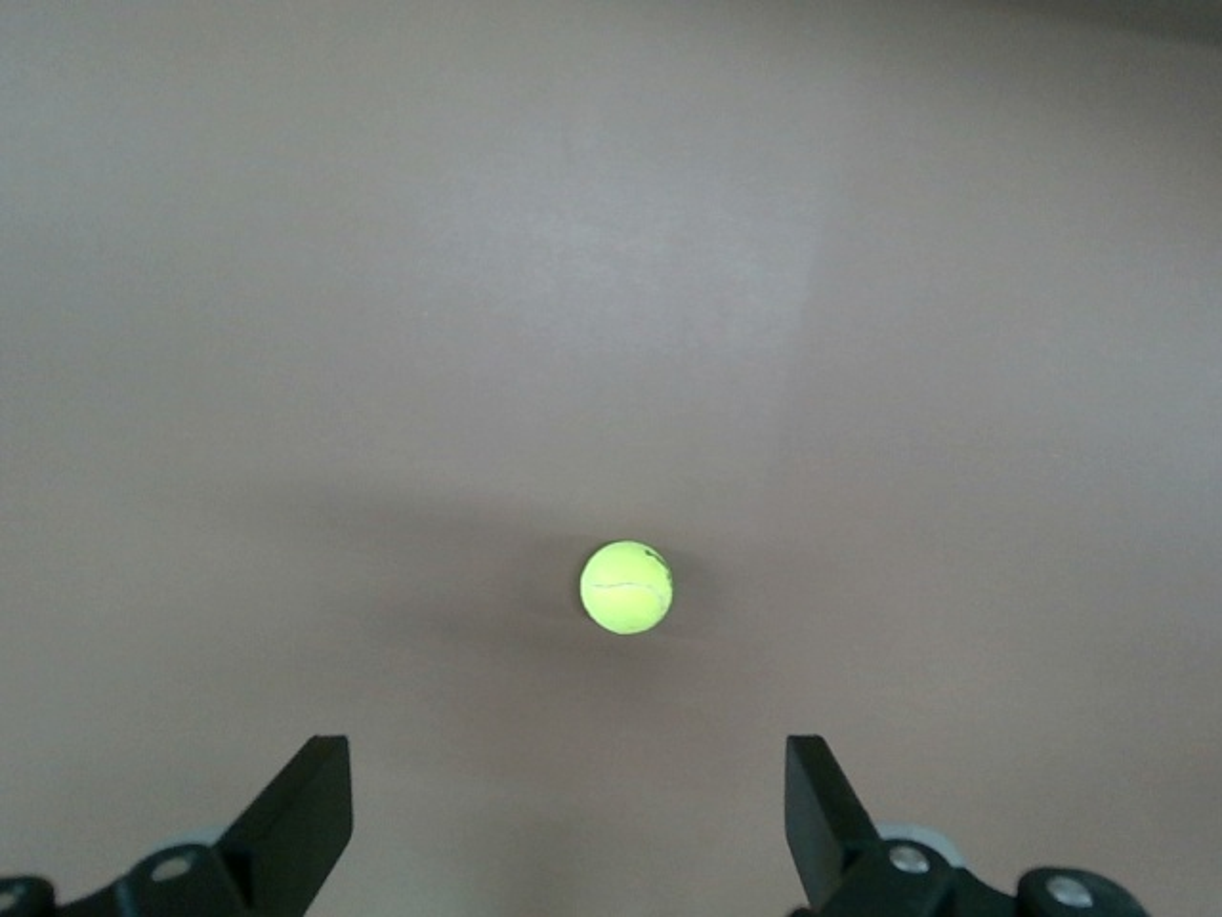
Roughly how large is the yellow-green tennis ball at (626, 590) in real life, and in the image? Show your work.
True size ~ 6.6 cm
Opposite edges: (626, 541), (626, 633)
Apparent size = 633 - 541 = 92 px
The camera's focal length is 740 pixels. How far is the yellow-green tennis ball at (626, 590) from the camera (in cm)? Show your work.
Distance from the camera = focal length * true size / apparent size = 740 * 6.6 / 92 = 53.1 cm
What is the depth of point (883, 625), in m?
0.581
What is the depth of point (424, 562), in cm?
56.0
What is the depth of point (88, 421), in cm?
53.5
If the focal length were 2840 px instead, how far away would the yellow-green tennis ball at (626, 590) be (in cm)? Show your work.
Distance from the camera = focal length * true size / apparent size = 2840 * 6.6 / 92 = 203.7 cm
